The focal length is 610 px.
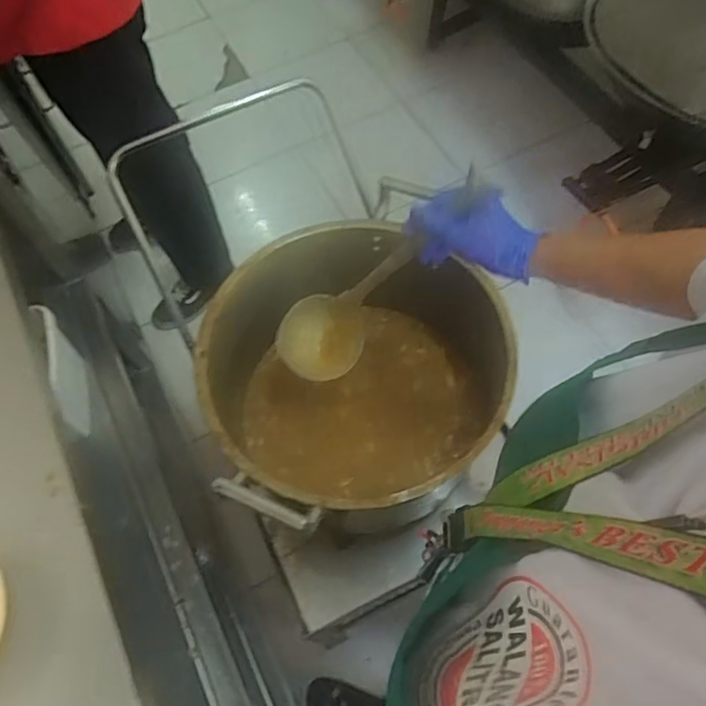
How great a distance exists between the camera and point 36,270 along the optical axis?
107.9cm

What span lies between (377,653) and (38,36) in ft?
4.46

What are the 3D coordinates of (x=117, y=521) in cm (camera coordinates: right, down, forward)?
(-35.0, 25.0, 90.4)

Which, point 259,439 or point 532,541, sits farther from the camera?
point 259,439

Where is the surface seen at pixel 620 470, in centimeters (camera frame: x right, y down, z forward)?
(11.8, 5.2, 26.9)

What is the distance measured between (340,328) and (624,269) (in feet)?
1.42

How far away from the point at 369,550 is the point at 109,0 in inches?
39.72

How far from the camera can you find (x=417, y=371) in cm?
99.7

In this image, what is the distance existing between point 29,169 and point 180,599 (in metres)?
1.29

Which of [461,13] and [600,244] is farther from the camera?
[461,13]

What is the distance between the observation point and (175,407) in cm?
150.4

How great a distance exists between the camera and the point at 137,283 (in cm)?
191.5

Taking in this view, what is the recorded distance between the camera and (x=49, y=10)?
99.5 centimetres

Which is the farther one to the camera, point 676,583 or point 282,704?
point 282,704

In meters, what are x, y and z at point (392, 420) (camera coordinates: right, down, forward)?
(0.062, 0.106, 0.967)

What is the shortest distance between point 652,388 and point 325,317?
624 mm

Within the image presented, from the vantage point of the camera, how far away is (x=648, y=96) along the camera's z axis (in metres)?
1.15

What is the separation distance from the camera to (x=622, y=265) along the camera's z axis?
21.53 inches

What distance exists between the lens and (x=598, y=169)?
1.35 m

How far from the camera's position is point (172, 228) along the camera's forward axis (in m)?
1.56

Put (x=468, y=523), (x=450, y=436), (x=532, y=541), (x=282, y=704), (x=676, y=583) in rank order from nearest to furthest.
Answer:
(x=676, y=583)
(x=532, y=541)
(x=468, y=523)
(x=450, y=436)
(x=282, y=704)

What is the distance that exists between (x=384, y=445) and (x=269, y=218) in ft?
4.09

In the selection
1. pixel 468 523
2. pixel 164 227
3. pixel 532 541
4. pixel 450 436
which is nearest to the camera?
pixel 532 541
